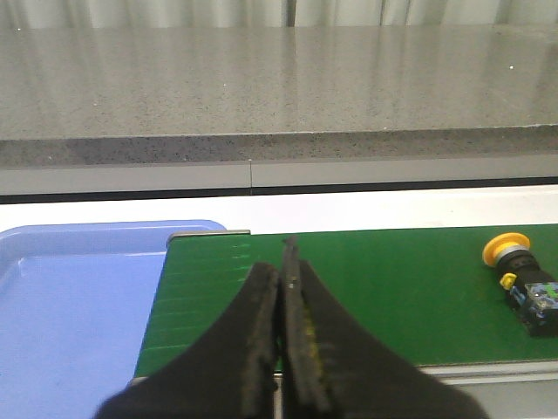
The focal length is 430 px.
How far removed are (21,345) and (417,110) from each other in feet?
1.784

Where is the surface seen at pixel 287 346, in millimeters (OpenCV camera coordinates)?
(2, 32, 89)

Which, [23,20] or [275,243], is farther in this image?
[23,20]

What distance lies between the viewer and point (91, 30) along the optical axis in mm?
1027

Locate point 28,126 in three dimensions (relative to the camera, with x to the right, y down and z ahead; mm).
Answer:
(-329, -83, 564)

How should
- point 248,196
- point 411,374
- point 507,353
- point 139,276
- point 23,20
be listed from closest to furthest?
point 411,374 < point 507,353 < point 139,276 < point 248,196 < point 23,20

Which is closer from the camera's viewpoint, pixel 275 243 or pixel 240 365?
pixel 240 365

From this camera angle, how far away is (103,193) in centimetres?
58.9

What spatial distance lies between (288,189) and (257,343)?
524mm

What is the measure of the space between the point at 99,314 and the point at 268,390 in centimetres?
39.0

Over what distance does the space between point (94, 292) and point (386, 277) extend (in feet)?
0.953

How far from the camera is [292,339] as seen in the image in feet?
0.271

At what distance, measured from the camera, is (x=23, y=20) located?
1045mm

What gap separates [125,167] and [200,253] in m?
0.237

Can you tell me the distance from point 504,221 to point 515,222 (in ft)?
0.042

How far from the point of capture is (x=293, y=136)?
547 mm

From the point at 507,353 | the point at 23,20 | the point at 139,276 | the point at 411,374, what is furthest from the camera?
the point at 23,20

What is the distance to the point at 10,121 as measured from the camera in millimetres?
575

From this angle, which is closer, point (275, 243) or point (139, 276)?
point (275, 243)

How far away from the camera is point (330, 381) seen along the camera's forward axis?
6.3 cm

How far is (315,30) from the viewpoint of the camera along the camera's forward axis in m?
1.036

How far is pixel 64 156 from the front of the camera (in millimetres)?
547

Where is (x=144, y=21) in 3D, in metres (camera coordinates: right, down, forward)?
(-0.329, -0.410, 1.047)
